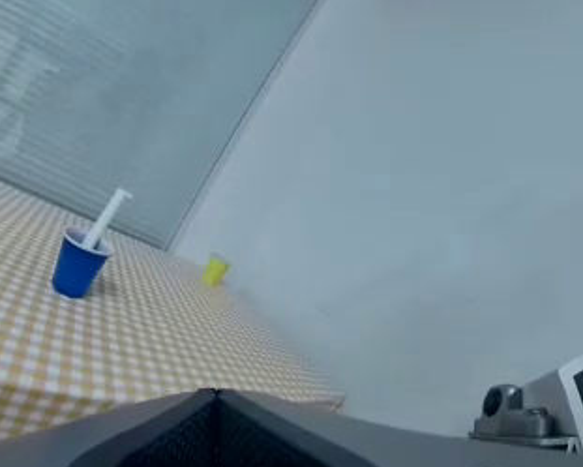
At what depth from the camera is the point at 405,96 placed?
702mm

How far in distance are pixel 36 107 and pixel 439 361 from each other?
1073mm

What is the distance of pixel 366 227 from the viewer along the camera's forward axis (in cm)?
67.1

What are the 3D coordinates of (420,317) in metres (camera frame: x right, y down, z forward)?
(0.270, 0.166, 0.568)

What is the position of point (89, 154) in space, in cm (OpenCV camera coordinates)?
(-51.7, -22.4, 60.9)

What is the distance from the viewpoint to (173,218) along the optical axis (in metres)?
0.817

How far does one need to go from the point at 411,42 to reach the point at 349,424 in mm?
935

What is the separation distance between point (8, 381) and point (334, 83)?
944mm

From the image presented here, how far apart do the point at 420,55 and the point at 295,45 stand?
0.412 m

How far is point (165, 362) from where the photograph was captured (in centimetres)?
29.1

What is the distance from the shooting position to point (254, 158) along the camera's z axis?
2.926 ft

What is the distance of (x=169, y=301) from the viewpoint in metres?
0.476

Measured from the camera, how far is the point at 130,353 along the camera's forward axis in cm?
26.3

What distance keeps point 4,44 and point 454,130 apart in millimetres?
1073

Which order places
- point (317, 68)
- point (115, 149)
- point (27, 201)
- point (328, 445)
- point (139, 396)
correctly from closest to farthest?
point (328, 445)
point (139, 396)
point (27, 201)
point (115, 149)
point (317, 68)

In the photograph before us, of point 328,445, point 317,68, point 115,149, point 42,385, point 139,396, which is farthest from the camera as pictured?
point 317,68

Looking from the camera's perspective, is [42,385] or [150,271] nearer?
[42,385]

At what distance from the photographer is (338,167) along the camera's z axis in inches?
29.20

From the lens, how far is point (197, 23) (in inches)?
27.37

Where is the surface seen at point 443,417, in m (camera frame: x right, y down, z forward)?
(0.318, 0.345, 0.487)

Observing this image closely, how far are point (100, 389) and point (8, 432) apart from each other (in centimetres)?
9.4

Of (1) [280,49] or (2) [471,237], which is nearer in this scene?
(2) [471,237]

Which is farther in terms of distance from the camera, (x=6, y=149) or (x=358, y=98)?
(x=358, y=98)
